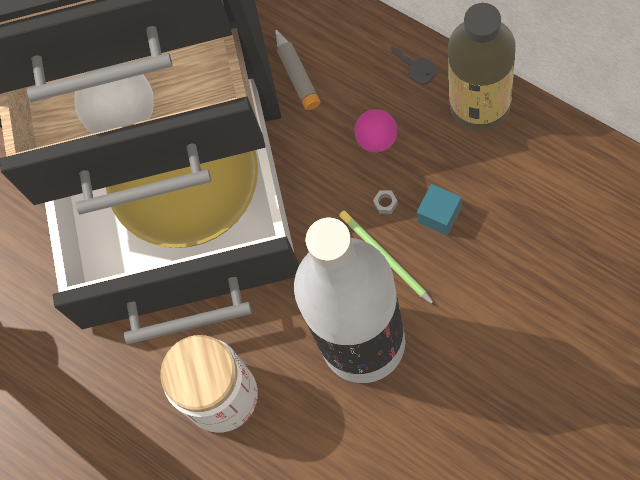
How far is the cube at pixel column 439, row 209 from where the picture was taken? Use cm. 111.1
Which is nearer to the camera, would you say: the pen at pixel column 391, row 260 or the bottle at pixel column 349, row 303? bottle
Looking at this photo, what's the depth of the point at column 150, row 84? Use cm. 109.4
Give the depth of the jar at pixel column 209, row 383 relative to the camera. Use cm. 100.5
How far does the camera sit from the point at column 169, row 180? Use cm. 101.5
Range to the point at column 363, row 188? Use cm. 115.7
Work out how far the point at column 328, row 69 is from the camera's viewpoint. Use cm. 119.8
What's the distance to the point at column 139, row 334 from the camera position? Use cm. 107.7
